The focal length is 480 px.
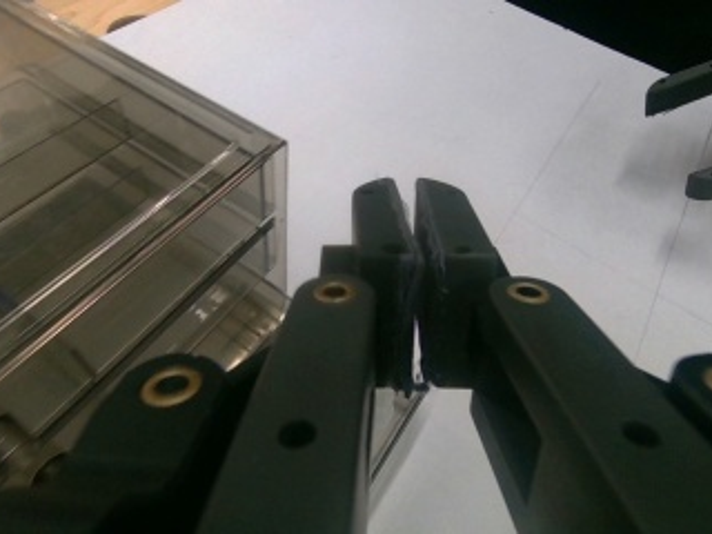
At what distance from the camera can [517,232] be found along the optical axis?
28.1 cm

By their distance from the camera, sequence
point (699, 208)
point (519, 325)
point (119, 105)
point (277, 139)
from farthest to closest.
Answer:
point (699, 208) → point (119, 105) → point (277, 139) → point (519, 325)

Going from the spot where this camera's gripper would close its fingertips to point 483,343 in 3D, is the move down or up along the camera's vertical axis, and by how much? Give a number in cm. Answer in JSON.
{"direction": "down", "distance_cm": 1.8}

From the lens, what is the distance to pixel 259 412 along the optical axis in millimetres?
57

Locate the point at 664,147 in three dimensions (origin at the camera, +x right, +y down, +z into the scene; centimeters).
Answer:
(23.0, -8.9, 35.0)

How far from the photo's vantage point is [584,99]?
0.373m

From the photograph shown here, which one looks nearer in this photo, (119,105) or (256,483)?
(256,483)

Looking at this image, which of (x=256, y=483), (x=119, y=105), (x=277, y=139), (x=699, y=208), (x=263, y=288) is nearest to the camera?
(x=256, y=483)

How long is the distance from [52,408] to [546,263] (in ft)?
0.787

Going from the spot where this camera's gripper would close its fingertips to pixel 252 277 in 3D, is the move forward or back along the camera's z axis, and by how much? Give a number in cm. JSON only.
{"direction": "forward", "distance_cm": 8.2}

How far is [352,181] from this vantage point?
11.33 inches

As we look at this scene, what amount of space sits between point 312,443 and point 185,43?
35.8cm

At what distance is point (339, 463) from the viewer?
0.050m

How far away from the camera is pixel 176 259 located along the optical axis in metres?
0.140

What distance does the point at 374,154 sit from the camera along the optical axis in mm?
303

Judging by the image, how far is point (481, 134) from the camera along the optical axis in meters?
0.329

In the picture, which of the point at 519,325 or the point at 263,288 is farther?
the point at 263,288

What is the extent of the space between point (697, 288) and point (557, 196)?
96 millimetres

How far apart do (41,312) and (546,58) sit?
0.412 metres

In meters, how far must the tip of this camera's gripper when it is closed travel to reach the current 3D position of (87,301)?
0.076

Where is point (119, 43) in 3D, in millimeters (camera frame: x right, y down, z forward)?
(-162, -153, 335)

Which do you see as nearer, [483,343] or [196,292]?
[483,343]

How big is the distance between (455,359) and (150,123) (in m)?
0.142

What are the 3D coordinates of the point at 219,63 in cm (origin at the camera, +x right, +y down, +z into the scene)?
(-9.4, -14.0, 33.5)

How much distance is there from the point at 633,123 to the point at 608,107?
2.2 centimetres

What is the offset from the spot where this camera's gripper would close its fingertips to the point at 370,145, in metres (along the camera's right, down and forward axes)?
(0.001, -0.073, 0.200)

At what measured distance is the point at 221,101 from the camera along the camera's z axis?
313mm
